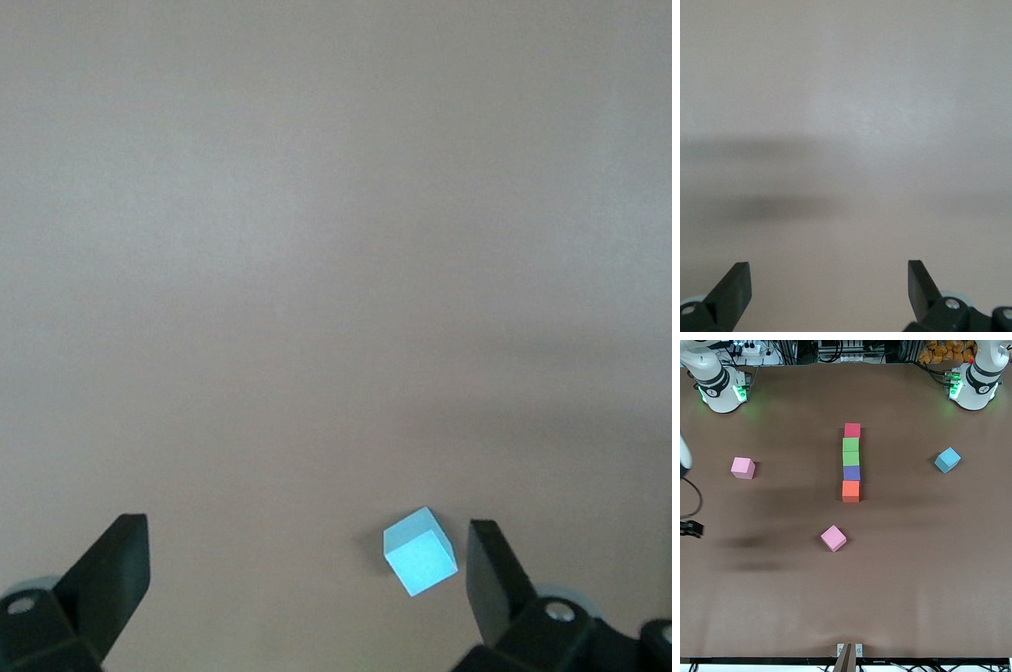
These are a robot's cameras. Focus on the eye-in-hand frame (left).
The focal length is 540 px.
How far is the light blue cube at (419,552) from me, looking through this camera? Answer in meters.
0.60 meters
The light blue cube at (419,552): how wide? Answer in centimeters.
7 centimeters
